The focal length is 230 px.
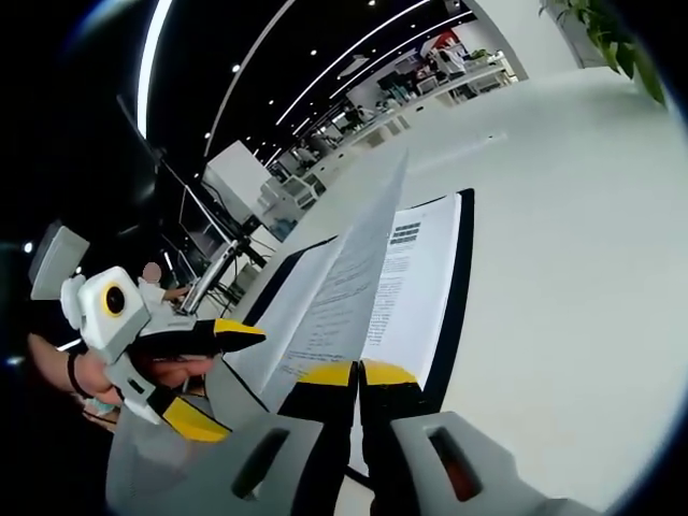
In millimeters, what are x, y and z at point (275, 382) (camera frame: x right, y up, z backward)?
(-88, -136, -222)

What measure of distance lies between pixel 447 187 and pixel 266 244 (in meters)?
2.012

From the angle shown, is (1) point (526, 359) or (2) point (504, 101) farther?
(2) point (504, 101)

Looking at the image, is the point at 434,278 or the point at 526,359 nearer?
the point at 526,359

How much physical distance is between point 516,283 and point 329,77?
248.20 inches

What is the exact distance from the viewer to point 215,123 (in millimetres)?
2824

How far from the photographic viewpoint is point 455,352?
0.440 feet

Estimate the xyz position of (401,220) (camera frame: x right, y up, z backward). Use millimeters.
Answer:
(65, 57, -296)

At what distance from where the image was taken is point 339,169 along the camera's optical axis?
2.715 metres

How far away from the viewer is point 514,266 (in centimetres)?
14.4

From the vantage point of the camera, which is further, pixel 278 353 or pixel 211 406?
pixel 211 406

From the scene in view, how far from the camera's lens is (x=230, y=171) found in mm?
3901

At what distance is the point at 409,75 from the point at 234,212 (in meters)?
4.779

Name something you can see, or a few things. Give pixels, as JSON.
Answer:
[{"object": "sheet", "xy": [345, 280]}]

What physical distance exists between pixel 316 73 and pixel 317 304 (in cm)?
575.1

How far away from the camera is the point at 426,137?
1.922 feet

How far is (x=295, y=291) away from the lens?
377 mm

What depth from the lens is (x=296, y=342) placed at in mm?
254
